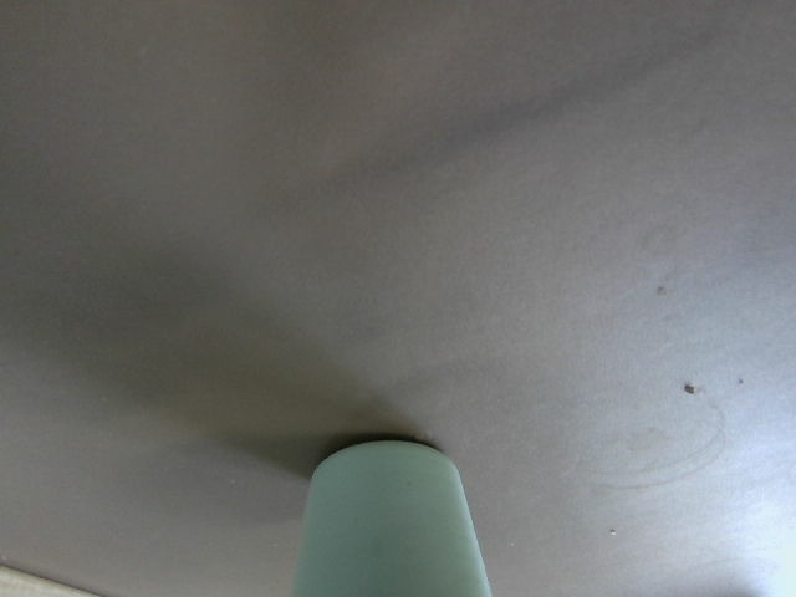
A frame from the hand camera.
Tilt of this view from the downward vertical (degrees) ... 47
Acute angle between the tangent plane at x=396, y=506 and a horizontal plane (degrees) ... 82
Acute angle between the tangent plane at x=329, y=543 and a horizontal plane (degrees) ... 79
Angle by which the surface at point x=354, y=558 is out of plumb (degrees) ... 14
